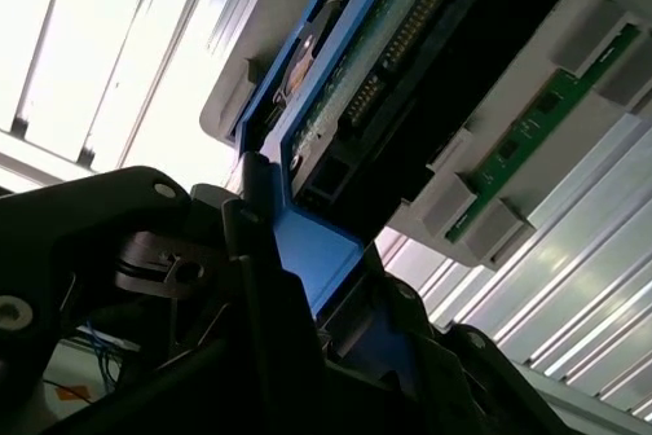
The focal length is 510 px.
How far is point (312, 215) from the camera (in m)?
0.126
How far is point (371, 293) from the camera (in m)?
0.126
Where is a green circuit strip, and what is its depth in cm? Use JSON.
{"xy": [563, 93], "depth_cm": 25.9}
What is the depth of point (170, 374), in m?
0.076
